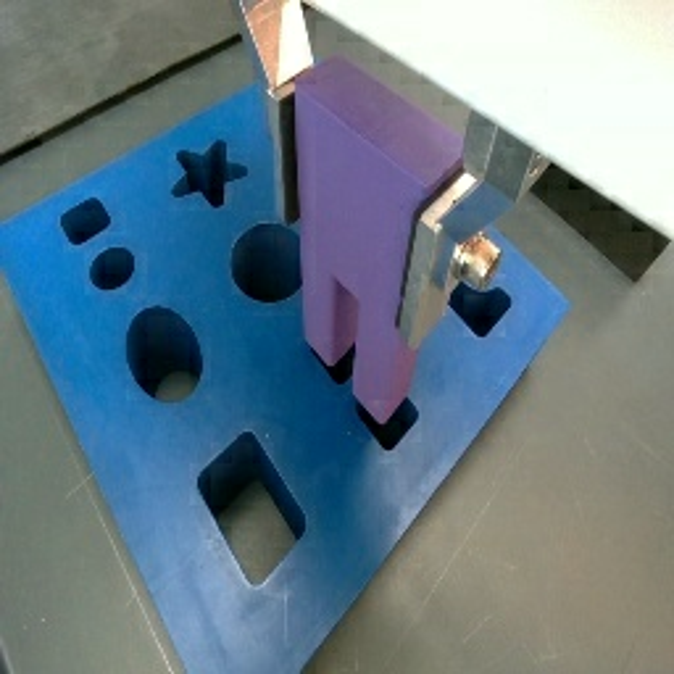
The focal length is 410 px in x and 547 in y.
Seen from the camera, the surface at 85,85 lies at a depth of 33 centimetres.
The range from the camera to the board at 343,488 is 18 centimetres.
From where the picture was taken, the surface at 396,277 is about 13 centimetres away.
